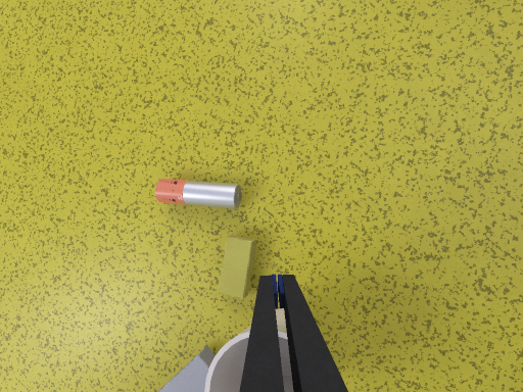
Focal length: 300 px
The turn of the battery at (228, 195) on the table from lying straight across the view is 5 deg.
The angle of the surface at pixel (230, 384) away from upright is 9 deg.
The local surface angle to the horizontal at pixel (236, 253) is 0 deg.
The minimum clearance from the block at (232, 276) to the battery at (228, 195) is 22 mm.
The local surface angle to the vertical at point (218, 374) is 9 deg.
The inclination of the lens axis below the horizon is 77 deg.
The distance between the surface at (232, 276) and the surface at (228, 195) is 64 mm.
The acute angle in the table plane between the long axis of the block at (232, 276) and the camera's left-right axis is 81 deg.
